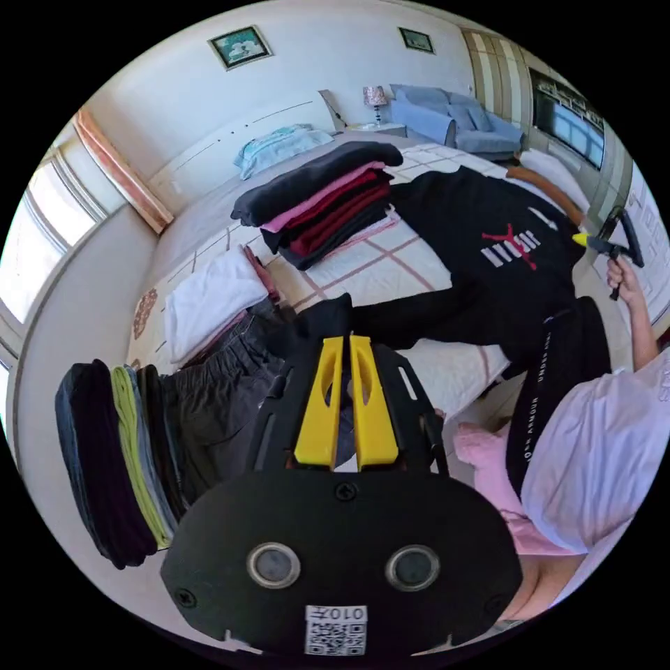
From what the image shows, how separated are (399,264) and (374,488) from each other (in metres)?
0.404

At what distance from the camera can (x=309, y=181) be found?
263 mm

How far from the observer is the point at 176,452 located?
233 millimetres

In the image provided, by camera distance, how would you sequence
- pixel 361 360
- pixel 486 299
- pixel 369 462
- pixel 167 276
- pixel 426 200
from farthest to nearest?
pixel 167 276 > pixel 426 200 > pixel 486 299 > pixel 361 360 > pixel 369 462

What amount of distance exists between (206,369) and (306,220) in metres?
0.329

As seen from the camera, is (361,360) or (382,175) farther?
(382,175)

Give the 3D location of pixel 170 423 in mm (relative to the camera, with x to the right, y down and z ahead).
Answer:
(-297, 145, 254)

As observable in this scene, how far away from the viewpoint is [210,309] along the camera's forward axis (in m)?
0.336

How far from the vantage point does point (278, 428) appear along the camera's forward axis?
0.069 meters

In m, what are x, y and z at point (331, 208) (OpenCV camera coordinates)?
(-0.011, -0.260, 0.331)

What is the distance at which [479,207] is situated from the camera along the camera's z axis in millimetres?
388

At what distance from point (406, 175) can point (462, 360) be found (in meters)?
0.704

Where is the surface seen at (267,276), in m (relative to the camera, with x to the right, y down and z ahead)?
(-0.142, -0.132, 0.371)

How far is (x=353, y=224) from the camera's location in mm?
384

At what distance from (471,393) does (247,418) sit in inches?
14.73

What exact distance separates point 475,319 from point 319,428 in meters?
0.337

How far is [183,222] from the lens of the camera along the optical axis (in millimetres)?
1000

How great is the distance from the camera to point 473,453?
1.303 ft

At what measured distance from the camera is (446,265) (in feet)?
1.148

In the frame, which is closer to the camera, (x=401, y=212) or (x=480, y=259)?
(x=480, y=259)

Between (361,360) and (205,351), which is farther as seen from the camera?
(205,351)

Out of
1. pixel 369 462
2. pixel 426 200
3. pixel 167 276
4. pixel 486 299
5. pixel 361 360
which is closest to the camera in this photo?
pixel 369 462

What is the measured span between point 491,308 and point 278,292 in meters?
0.410
